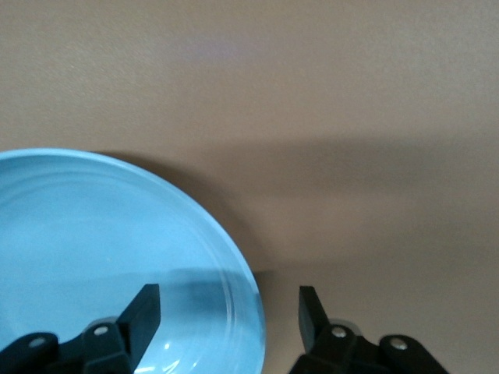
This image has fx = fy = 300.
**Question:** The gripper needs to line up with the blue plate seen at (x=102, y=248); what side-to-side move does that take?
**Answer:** 72 mm left

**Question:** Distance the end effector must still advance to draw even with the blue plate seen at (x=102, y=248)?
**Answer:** Around 6 mm

